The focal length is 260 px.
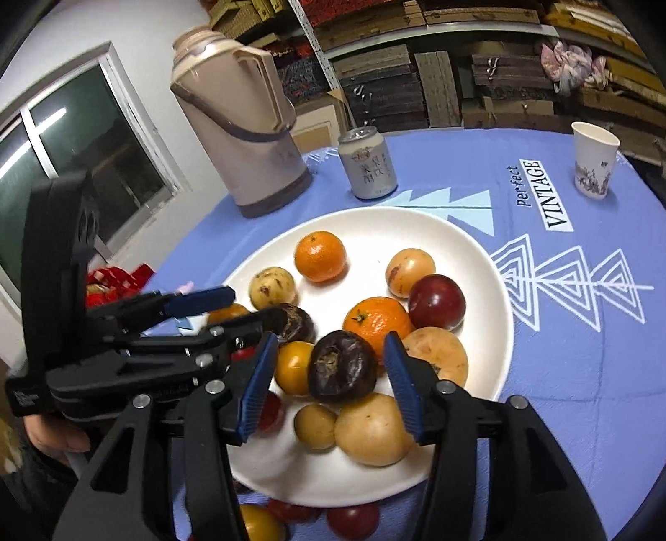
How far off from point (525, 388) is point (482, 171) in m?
0.29

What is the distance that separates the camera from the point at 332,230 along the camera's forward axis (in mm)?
271

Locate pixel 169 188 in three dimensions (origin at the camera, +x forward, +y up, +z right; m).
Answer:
(1.212, 0.475, -0.940)

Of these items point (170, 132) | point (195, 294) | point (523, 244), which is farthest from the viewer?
point (170, 132)

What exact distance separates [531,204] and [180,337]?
1.112 ft

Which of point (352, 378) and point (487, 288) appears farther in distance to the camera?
point (487, 288)

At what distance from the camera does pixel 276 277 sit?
214 mm

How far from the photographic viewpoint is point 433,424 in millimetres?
61

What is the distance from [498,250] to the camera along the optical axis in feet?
0.67

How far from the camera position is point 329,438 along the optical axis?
0.12 meters

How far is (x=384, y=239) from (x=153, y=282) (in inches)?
17.49

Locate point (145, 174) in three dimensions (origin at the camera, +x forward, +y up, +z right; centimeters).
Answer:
(109.2, 54.6, -105.3)

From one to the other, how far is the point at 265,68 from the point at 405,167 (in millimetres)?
272

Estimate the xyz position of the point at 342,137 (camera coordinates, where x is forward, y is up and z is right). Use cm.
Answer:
(31.1, 17.9, 1.3)

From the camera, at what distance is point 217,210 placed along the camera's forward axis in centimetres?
55.1

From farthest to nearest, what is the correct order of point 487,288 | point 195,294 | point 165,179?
point 165,179, point 195,294, point 487,288

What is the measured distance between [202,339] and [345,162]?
28.4 cm

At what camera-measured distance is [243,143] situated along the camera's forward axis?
0.35 metres

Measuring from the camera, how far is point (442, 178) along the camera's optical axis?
1.047 ft

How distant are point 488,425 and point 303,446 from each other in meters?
0.12

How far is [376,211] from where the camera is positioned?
0.25 meters

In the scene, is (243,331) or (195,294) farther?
(195,294)

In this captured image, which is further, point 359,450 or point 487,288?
point 487,288
